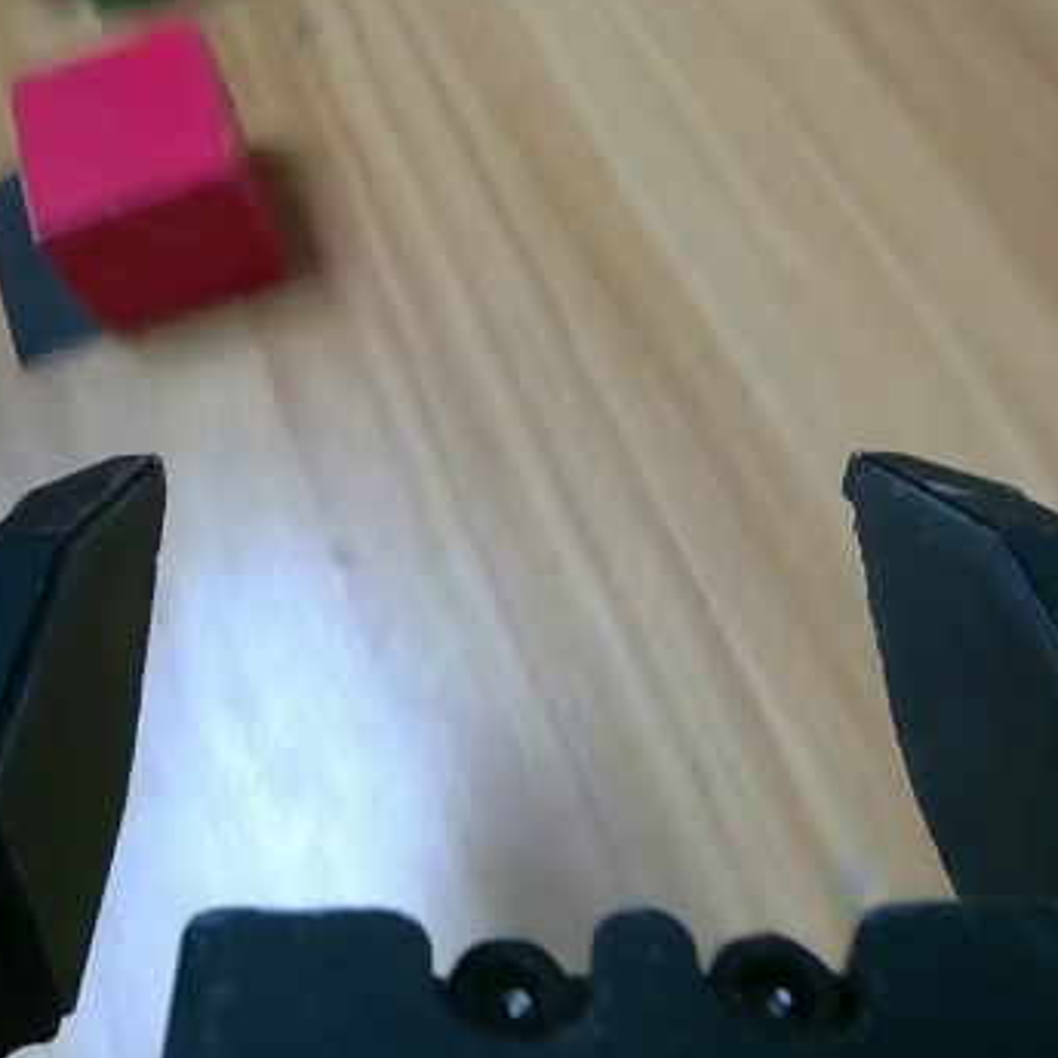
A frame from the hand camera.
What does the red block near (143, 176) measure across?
I'd put it at 4.0 centimetres.
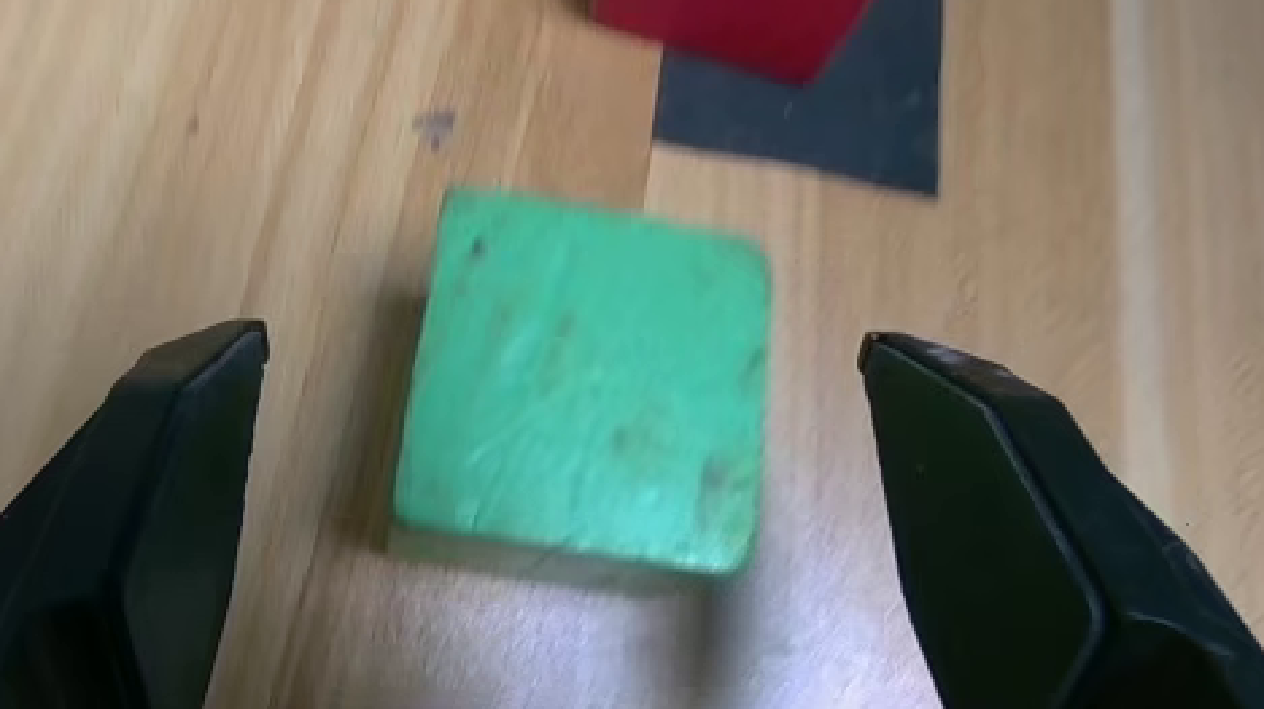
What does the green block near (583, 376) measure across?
I'd put it at 4.2 centimetres.
